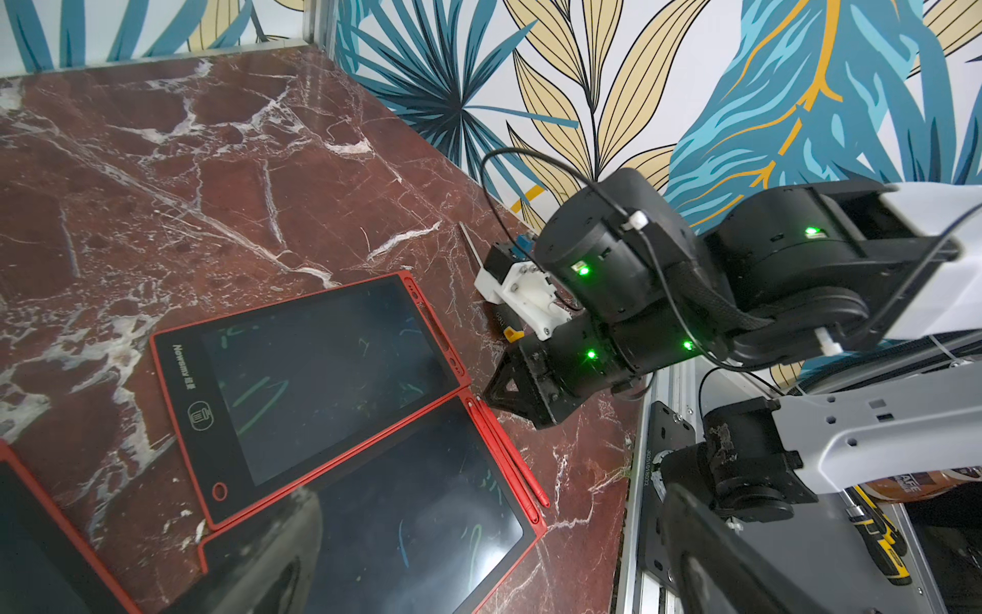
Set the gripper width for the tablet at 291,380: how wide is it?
14.2 centimetres

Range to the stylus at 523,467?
34.0 centimetres

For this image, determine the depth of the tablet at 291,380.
28.5 centimetres

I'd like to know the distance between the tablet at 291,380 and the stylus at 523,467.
22.5 centimetres

